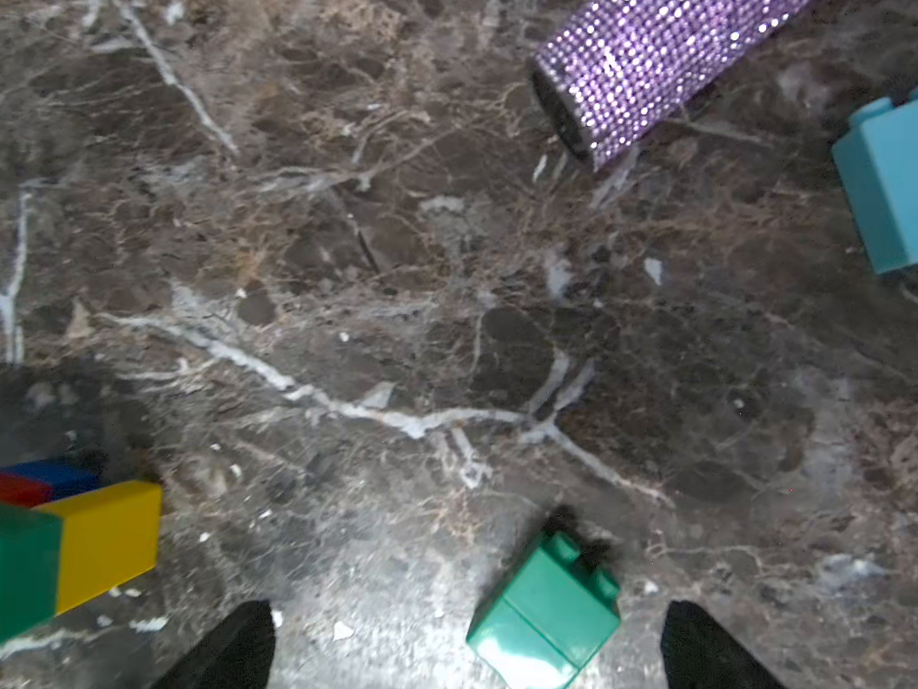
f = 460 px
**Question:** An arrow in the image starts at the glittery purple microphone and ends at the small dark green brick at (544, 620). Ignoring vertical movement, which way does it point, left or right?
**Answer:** Left

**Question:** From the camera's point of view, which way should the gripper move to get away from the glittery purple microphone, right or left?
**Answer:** Left

